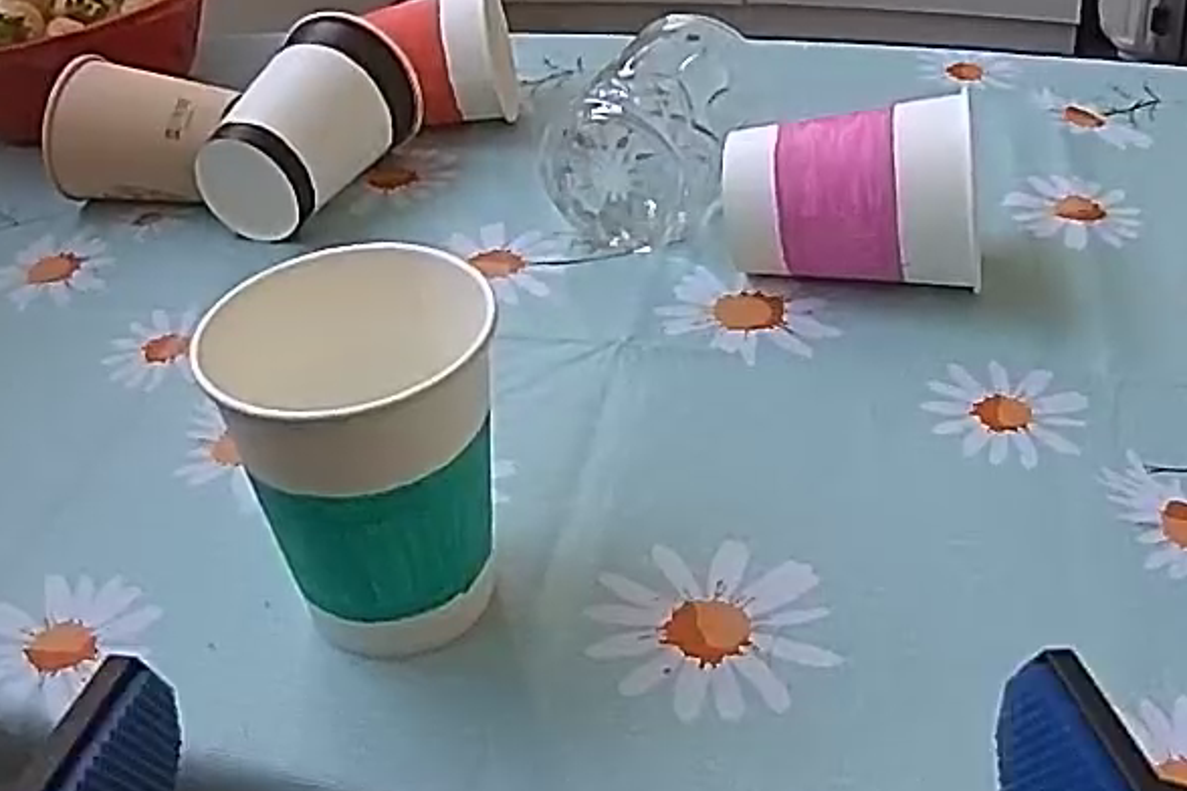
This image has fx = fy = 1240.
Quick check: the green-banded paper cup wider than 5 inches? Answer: no
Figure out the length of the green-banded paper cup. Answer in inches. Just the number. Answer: 4.1
